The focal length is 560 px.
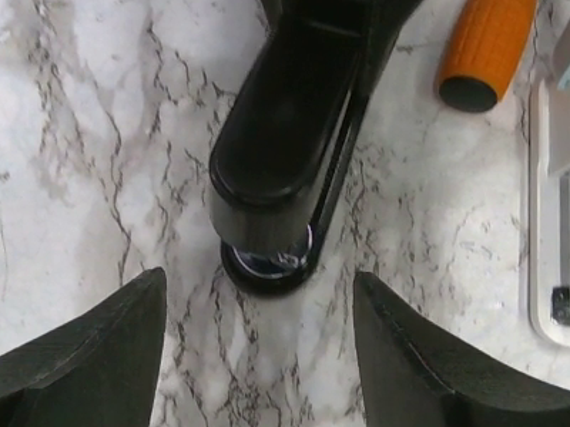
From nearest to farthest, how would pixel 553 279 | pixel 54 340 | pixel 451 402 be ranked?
1. pixel 451 402
2. pixel 54 340
3. pixel 553 279

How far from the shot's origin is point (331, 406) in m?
0.20

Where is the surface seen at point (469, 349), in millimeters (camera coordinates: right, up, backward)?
(31, -23, -93)

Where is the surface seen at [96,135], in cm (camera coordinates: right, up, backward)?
(-7.4, 3.1, -21.9)

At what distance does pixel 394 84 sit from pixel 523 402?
0.580ft

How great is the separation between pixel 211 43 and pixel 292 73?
0.09 m

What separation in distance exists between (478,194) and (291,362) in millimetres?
97

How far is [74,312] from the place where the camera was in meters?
0.21

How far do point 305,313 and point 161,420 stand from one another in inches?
2.54

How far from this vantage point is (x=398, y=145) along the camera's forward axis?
8.68 inches

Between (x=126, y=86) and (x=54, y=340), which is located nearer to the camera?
(x=54, y=340)

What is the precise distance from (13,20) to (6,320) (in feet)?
0.40

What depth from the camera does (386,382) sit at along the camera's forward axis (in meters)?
0.10

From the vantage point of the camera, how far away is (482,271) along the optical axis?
212mm

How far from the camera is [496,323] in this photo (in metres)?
0.21

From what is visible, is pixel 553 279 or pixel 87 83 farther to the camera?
pixel 87 83

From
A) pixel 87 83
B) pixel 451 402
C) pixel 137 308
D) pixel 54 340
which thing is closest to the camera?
pixel 451 402

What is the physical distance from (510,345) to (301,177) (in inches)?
4.85

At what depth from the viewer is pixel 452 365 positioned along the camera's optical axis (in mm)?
85

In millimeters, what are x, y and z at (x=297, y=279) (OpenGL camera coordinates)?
(4, -24, -201)

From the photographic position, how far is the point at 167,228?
0.21 metres

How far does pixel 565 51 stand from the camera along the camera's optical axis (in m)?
0.20

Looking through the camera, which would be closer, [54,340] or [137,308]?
[54,340]
